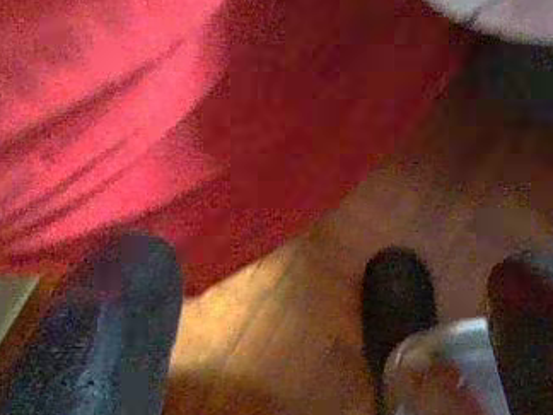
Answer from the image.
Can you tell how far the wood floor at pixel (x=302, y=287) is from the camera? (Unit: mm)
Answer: Around 646 millimetres
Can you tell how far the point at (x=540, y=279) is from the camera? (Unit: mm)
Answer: Around 88 millimetres
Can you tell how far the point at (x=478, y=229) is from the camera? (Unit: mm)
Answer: Around 634 millimetres
